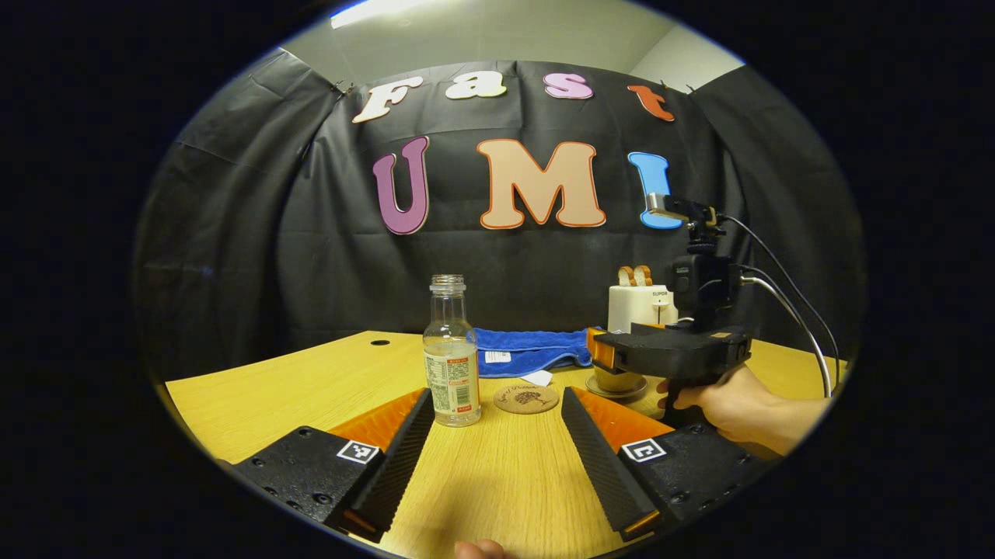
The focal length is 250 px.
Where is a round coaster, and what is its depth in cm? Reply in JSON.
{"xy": [519, 398], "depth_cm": 32.2}
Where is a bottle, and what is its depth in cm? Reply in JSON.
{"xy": [447, 338], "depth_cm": 24.5}
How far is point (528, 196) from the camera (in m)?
0.616
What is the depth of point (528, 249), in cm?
64.4
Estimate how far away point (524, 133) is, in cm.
60.0
